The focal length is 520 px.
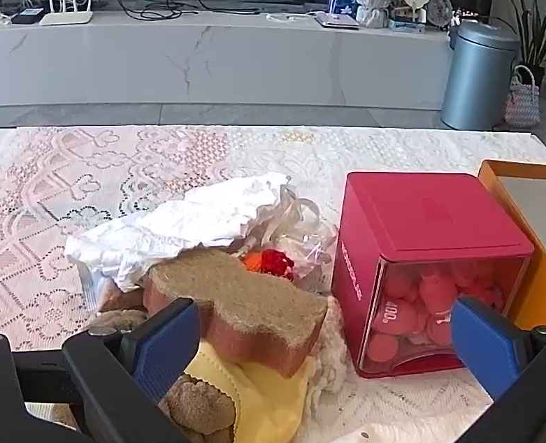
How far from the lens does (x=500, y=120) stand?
183.5 centimetres

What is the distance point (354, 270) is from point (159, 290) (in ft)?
0.470

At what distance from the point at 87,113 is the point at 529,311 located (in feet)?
5.645

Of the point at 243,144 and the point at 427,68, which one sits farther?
the point at 427,68

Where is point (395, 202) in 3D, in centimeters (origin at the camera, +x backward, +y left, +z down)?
(-36.9, -8.8, -1.3)

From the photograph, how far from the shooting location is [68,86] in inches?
69.36

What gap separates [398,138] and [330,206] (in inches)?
9.41

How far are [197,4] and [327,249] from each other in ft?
5.745

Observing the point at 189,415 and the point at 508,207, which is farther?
the point at 508,207

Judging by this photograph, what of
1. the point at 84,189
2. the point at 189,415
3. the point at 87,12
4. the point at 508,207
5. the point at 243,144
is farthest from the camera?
the point at 87,12

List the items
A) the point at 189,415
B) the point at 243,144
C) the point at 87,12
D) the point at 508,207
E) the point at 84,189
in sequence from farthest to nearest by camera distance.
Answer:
the point at 87,12 → the point at 243,144 → the point at 84,189 → the point at 508,207 → the point at 189,415

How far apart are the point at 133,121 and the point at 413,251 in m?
1.563

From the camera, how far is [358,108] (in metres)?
1.931

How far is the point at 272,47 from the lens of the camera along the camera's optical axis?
178.3 cm

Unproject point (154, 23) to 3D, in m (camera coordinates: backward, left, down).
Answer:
(-1.696, 0.425, -0.682)

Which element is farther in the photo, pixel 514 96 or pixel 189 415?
pixel 514 96

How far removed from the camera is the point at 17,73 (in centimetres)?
170.7

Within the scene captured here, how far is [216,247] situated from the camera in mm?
391

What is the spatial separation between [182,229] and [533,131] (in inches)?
74.30

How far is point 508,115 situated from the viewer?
6.124 feet

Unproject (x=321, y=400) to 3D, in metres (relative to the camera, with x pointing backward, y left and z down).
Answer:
(-0.356, -0.032, 0.128)

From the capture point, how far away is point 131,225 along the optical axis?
0.422 meters

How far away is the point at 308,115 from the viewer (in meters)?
1.861
